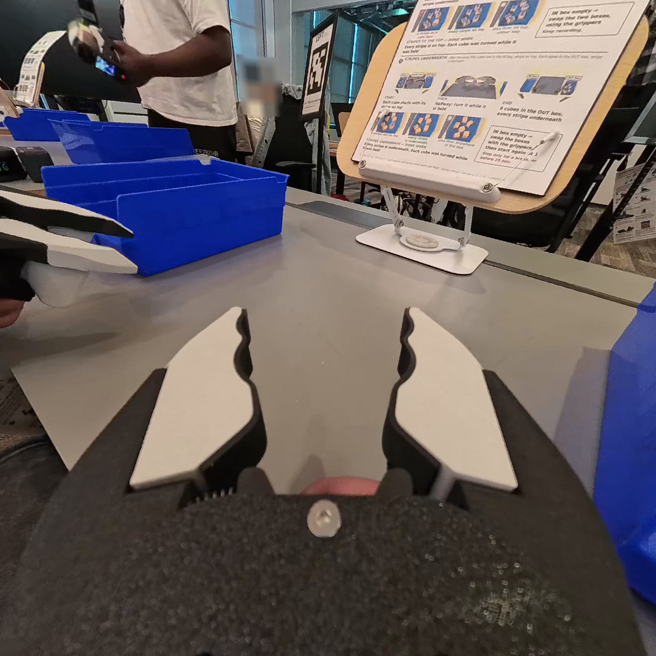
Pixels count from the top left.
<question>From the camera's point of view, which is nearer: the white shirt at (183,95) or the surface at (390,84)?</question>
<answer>the surface at (390,84)</answer>
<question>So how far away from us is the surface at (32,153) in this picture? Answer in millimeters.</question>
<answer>576 mm</answer>
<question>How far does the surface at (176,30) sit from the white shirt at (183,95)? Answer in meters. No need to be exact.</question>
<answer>0.18 m</answer>
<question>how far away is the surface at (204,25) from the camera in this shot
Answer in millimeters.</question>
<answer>930 mm</answer>
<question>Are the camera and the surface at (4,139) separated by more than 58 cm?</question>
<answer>yes</answer>
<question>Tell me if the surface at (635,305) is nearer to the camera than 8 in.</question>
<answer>no</answer>
